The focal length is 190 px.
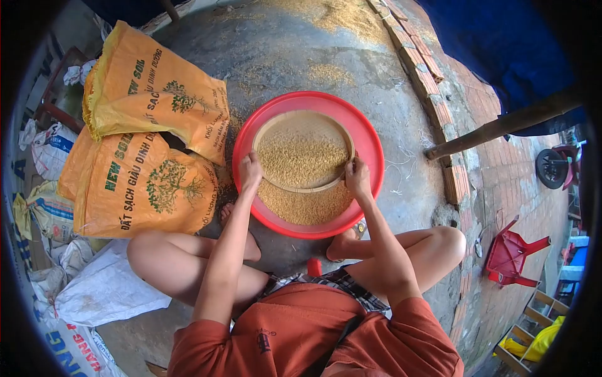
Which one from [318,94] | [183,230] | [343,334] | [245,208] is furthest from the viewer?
[318,94]

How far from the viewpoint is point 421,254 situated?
334 mm

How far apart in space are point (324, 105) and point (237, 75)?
0.45 m

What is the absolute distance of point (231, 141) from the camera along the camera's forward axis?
27.80 inches

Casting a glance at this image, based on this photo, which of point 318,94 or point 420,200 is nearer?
point 318,94

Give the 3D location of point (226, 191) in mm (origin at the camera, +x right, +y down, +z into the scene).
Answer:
(-273, 13, 688)

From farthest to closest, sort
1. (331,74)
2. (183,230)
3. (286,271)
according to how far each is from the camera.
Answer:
(331,74)
(286,271)
(183,230)

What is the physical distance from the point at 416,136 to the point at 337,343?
0.85 m

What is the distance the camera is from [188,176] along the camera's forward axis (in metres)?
0.50

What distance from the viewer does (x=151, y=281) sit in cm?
25.3

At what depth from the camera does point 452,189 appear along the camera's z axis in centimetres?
65.5

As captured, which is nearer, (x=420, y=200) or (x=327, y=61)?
(x=420, y=200)

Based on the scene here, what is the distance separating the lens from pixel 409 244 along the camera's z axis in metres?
0.37

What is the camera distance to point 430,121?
28.52 inches

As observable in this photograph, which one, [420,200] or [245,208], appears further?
[420,200]

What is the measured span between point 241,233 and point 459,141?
751mm

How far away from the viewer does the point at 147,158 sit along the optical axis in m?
0.38

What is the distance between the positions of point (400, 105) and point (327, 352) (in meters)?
0.94

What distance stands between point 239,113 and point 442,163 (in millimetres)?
926

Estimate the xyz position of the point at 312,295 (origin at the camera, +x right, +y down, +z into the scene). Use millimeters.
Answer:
(24, 199, 316)

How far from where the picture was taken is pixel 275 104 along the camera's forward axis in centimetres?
59.0

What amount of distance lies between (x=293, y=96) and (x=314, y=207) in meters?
0.39

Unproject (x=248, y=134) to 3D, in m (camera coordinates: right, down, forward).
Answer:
(-0.160, -0.169, 0.579)
